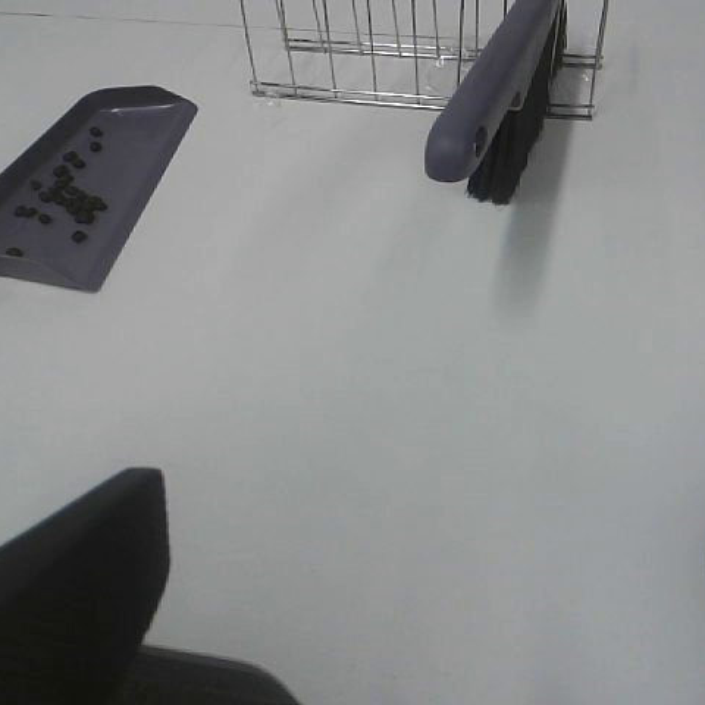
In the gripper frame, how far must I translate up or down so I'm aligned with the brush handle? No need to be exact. 0.05 meters up
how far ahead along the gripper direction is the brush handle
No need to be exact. About 0.34 meters
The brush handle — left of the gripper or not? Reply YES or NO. NO
